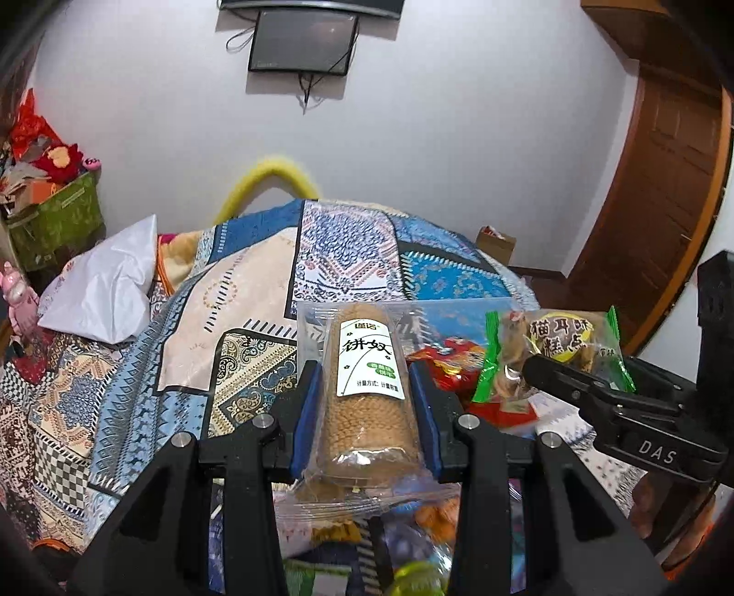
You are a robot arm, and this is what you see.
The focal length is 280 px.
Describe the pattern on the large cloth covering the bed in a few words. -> Patchwork of mixed ornate prints
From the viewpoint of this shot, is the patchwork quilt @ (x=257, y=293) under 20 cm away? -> nope
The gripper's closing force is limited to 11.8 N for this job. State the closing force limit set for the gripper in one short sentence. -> The gripper's closing force limit is 11.8 N.
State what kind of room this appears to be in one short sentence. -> It appears to be a bedroom in a home.
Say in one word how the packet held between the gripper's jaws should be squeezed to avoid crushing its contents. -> Gently
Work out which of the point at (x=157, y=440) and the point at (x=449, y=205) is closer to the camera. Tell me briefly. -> Going with the point at (x=157, y=440).
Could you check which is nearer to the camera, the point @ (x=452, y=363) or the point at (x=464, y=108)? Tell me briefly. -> I'd say the point @ (x=452, y=363).
